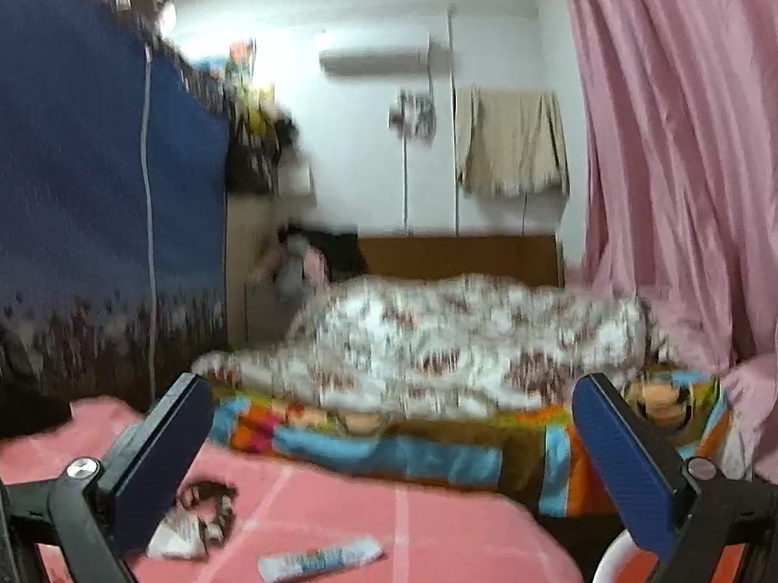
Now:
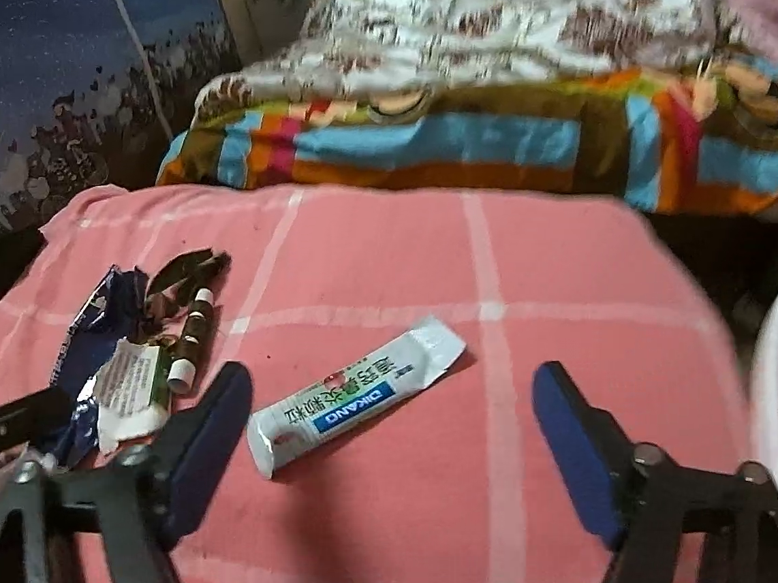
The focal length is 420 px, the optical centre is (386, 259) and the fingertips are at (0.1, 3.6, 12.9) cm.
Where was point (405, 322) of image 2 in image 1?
[352, 538]
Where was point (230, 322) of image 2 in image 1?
[244, 520]
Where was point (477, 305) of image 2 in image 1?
[394, 536]
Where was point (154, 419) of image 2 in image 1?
[198, 548]
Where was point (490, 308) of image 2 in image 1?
[401, 539]
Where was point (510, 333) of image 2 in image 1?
[410, 549]
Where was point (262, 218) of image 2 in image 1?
[265, 474]
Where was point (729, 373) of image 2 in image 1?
out of view
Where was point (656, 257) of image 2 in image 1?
[517, 528]
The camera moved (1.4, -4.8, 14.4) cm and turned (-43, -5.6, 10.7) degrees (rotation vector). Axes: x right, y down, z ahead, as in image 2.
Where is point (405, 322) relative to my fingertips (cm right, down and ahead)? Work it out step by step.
In image 1: (352, 538)
Lens distortion: too large to triangulate
Estimated depth ≈ 15.6 cm
Right of the camera = (x − centre x) × depth / focal length = (405 − 386) × 15.6 / 420 = 0.7 cm
Down from the camera = (y − centre y) × depth / focal length = (322 − 259) × 15.6 / 420 = 2.3 cm
Offset = (right, down, depth) − fingertips = (0.7, 2.3, 15.6) − (0.1, 3.6, 12.9) = (0.6, -1.3, 2.7) cm
Would closing now pinch that exact spot? no
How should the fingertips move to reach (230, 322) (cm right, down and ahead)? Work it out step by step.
In image 1: (244, 520)
Lens distortion: too large to triangulate
Estimated depth ≈ 17.7 cm
Right of the camera ≈ -7.0 cm
Down from the camera ≈ 2.8 cm
Offset = (right, down, depth) − fingertips = (-7.0, 2.8, 17.7) − (0.1, 3.6, 12.9) = (-7.1, -0.8, 4.8) cm
Would closing now pinch that exact spot? no
